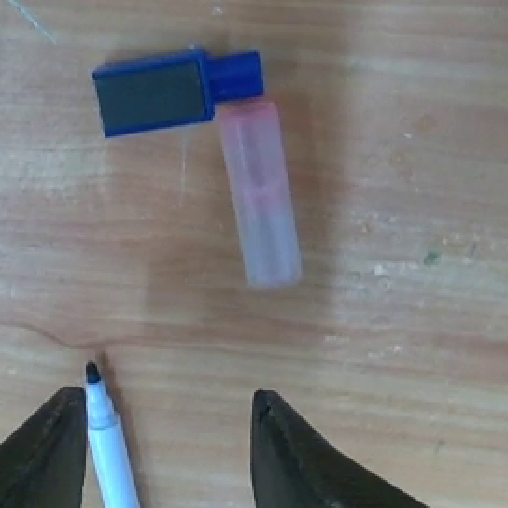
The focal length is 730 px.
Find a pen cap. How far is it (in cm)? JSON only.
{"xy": [251, 137], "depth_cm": 14.8}
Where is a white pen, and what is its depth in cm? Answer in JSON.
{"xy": [107, 439], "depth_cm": 18.7}
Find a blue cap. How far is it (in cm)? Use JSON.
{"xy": [165, 90], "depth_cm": 14.2}
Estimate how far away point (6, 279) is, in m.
0.177
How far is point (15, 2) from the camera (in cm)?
14.7
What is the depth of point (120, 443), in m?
0.190
